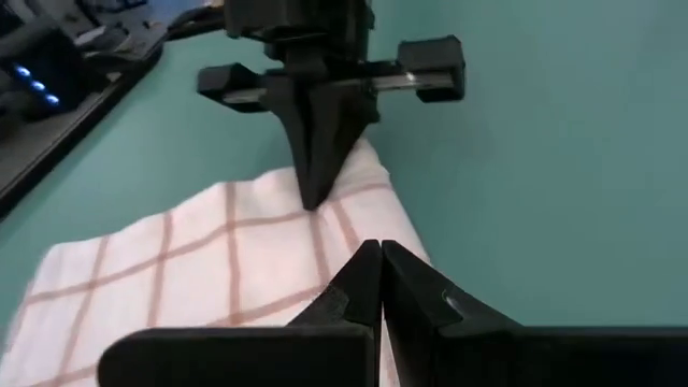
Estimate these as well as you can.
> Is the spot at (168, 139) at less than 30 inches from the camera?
Yes
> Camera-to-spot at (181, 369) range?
About 1.4 inches
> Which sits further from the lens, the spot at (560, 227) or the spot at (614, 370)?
The spot at (560, 227)
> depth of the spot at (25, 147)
About 16.0 inches
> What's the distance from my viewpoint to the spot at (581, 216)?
About 7.8 inches
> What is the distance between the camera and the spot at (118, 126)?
About 17.0 inches
